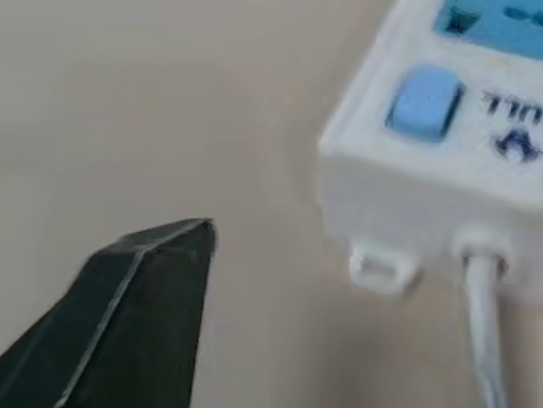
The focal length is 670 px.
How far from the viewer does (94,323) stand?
7.0cm

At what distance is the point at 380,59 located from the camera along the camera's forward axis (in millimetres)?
156

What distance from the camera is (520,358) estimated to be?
0.479 ft

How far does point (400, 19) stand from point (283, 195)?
2.20 inches

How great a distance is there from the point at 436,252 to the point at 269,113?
0.232ft

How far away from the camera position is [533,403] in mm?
140

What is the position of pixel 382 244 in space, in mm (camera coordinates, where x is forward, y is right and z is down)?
(157, 27, 10)

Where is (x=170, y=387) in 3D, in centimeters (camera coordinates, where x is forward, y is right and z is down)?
(8.2, -1.2, 2.2)

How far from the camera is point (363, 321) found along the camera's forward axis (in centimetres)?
15.7

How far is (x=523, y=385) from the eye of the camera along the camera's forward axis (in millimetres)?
142

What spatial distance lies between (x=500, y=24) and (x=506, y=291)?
68 mm

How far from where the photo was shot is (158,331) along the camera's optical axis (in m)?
0.08

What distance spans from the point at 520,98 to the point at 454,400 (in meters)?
0.07

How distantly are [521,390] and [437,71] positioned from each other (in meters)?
0.07

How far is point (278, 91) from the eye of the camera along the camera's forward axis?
0.20 meters

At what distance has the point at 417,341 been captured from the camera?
15.3 centimetres

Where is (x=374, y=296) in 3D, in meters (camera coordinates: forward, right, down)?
(0.161, 0.025, 0.023)

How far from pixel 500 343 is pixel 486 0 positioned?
89 millimetres
